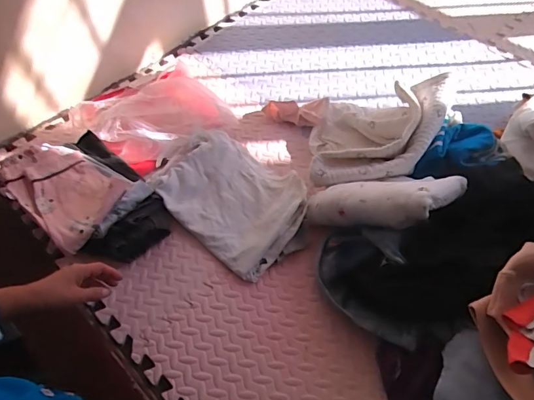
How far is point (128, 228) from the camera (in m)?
0.73
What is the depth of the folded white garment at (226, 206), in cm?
81.5
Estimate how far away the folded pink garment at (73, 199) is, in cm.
77.9
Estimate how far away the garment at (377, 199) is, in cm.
71.4
